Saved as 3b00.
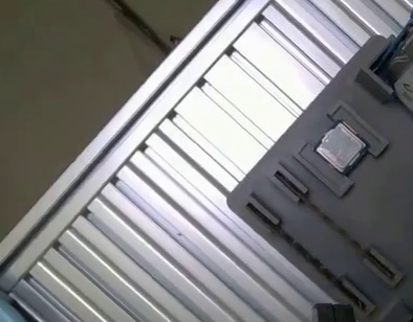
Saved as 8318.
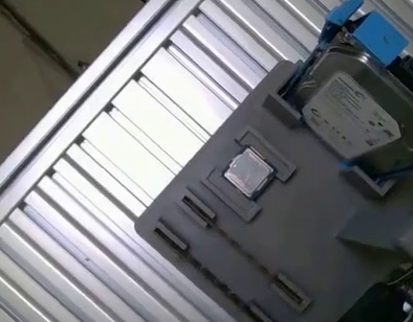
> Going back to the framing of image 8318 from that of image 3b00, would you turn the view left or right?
right
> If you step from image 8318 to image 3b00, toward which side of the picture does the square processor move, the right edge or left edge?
right edge
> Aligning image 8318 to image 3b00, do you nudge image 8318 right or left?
right
